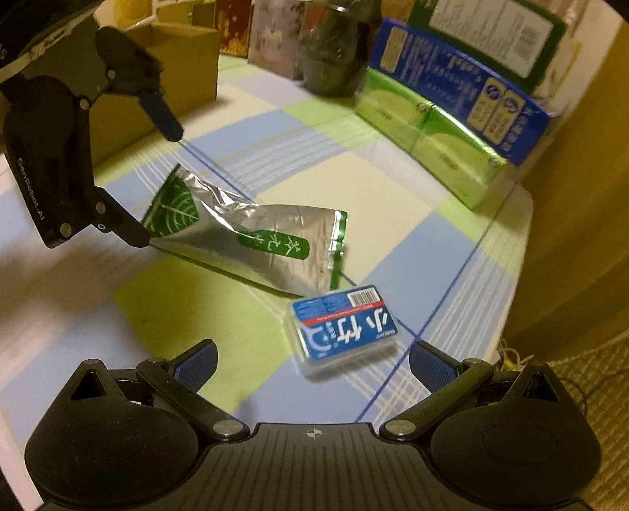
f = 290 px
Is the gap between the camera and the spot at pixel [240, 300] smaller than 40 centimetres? Yes.
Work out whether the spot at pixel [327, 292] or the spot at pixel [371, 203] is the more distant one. The spot at pixel [371, 203].
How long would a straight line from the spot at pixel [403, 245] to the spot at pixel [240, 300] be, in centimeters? 18.5 centimetres.
